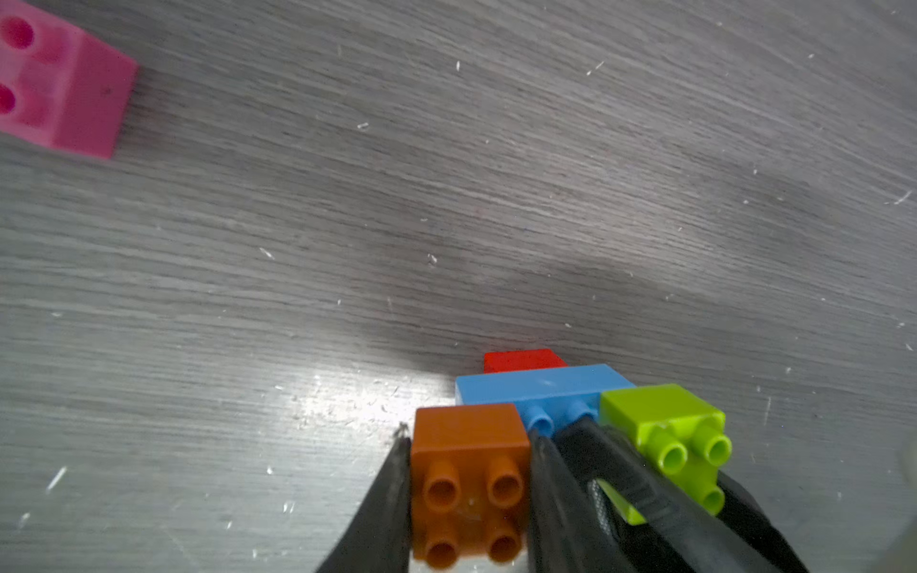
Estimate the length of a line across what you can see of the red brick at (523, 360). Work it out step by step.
Real size ≈ 3.4 cm
Edges: (484, 363), (560, 358)
Size in the image = √((560 − 484)² + (363 − 358)²) = 76 px
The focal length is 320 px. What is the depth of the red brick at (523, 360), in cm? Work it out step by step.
Distance = focal length × real size ÷ size in the image = 320 × 3.4 ÷ 76 = 14.3 cm
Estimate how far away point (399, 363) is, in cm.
13.4
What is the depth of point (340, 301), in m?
0.12
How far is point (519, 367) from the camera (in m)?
0.13
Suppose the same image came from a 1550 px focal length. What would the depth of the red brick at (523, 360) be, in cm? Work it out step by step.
Distance = focal length × real size ÷ size in the image = 1550 × 3.4 ÷ 76 = 69.3 cm
